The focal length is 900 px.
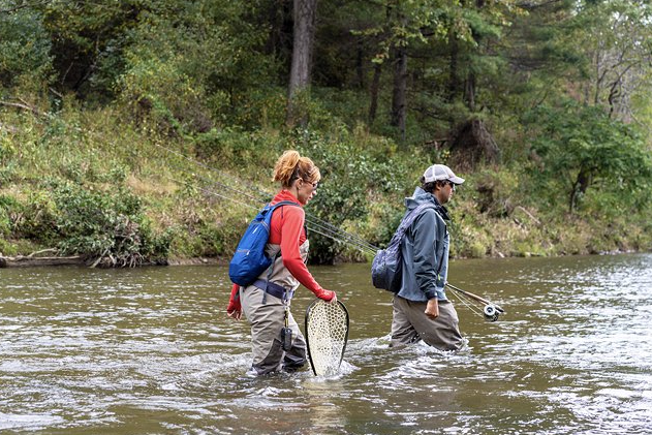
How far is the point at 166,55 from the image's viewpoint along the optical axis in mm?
23673

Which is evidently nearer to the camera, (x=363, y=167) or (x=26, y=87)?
(x=363, y=167)

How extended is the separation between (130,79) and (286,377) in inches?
659

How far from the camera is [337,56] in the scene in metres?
31.7

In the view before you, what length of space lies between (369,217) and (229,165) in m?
4.39

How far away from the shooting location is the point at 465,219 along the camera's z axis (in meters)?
24.8

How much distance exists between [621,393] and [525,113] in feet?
84.5

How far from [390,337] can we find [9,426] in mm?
4247

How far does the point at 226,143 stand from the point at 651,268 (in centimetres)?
1077

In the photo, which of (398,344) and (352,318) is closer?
(398,344)

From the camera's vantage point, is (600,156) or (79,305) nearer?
(79,305)

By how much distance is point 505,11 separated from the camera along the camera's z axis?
32100 millimetres

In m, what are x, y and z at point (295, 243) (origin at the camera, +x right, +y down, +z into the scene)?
(-0.22, 0.19, 6.42)

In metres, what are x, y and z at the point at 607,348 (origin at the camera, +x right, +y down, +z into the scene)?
(2.80, 1.31, 8.99)

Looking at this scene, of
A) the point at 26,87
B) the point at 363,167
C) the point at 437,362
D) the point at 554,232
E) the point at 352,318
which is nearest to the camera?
the point at 437,362

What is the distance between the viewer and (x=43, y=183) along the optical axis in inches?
660

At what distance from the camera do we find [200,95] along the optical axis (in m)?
23.7

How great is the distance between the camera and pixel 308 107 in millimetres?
25268

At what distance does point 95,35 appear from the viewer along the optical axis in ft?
84.3

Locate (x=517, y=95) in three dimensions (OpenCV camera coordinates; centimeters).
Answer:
(742, -473, 3482)

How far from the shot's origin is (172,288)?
1287 cm

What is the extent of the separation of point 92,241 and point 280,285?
930 centimetres

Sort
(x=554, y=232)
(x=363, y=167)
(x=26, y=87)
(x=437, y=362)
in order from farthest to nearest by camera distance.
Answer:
(x=554, y=232), (x=26, y=87), (x=363, y=167), (x=437, y=362)
